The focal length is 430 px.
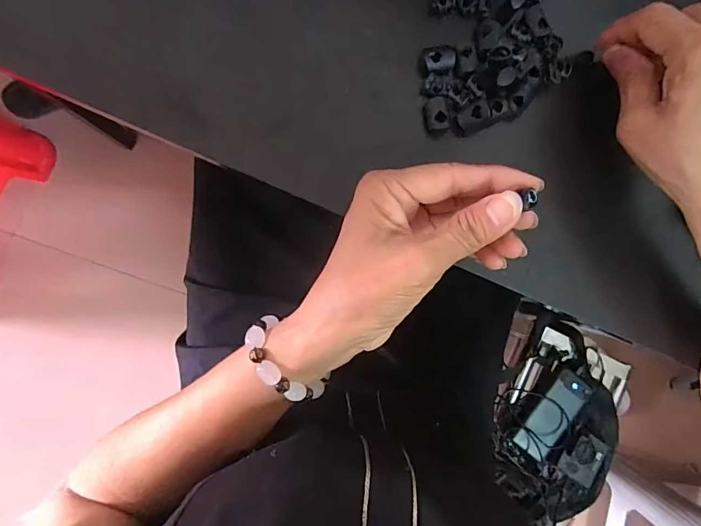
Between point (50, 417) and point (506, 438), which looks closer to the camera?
point (506, 438)

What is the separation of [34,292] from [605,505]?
4.338ft

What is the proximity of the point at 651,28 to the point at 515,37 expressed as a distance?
7.7 cm

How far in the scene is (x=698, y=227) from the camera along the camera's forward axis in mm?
224

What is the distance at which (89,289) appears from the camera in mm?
996

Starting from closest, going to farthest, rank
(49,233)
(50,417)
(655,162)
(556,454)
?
1. (655,162)
2. (556,454)
3. (49,233)
4. (50,417)

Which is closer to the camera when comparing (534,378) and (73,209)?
(534,378)

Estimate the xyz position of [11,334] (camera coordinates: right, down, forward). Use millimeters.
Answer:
(-667, 142, 942)

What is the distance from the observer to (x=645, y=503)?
0.880 meters

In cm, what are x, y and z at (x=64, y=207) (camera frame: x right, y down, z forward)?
(-56.0, -11.0, 92.8)

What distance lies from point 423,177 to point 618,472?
3.620ft

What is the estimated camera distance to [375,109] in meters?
0.281

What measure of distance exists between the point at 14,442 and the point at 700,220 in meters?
1.259

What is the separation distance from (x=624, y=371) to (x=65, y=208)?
1106mm

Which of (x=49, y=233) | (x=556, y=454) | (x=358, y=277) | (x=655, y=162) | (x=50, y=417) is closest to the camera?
(x=358, y=277)

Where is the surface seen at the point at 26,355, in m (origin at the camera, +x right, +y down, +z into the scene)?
(-0.663, 0.191, 0.976)

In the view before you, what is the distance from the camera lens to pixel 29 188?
2.903 feet

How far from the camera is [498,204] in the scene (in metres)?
0.202

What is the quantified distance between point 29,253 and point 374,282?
94.6 cm

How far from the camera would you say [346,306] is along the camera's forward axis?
0.208 m

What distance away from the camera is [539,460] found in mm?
659

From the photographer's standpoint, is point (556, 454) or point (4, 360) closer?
point (556, 454)

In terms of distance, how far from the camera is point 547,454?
66.0cm
